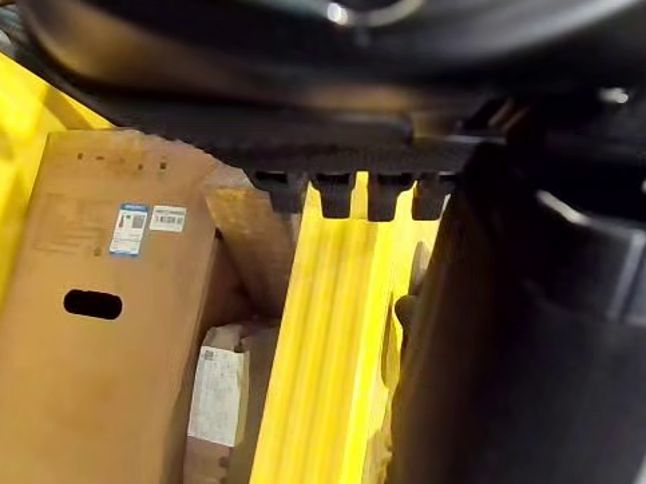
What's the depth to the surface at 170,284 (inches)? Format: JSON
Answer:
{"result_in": 17.7}
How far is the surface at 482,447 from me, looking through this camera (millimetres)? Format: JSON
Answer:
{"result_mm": 50}
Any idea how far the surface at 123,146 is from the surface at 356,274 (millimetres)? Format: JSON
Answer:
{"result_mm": 440}
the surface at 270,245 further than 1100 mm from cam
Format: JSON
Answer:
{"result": false}
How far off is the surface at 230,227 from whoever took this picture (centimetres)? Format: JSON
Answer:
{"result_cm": 42.9}
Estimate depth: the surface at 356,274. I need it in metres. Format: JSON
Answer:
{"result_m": 0.212}
